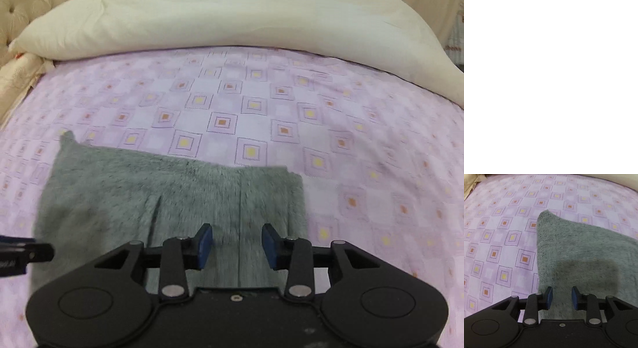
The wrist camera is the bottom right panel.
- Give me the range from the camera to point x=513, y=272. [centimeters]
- 20.0 cm, roughly.
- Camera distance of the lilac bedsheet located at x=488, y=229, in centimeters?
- It's roughly 24.3 cm from the lens.
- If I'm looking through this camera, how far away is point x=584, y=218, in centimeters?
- Roughly 24.6 cm from the viewpoint.
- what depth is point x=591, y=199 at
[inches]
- It's about 10.9 in away.
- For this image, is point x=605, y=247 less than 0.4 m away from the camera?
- Yes.
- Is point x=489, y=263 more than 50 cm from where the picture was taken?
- No.
